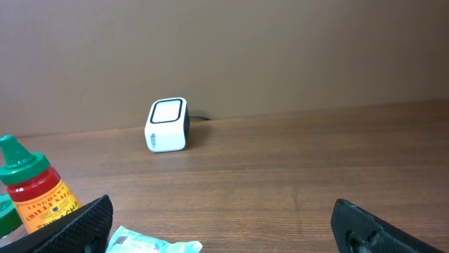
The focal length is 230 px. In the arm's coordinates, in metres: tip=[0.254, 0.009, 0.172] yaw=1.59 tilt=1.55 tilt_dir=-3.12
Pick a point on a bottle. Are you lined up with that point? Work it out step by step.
Bottle: pixel (44, 199)
Spot straight below the gripper: below the image
Gap right in the image ≈ -0.196 m
Gap up in the image ≈ 0.107 m
Image right, in the arm's axes = (cos(yaw), sin(yaw)) = (cos(1.59), sin(1.59)) = (-0.019, 1.000)
Image up, in the arm's axes = (-sin(yaw), cos(yaw)) = (-1.000, -0.019)
Move = gap right × image right + gap up × image up = -0.196 × (-0.019, 1.000) + 0.107 × (-1.000, -0.019) = (-0.103, -0.198) m
Goal = tip + move = (0.254, 0.009) + (-0.103, -0.198) = (0.151, -0.189) m
Distance to move = √((-0.103)² + (-0.198)²) = 0.223 m
Lined up (within 0.02 m)? 0.223 ≥ 0.02, so no
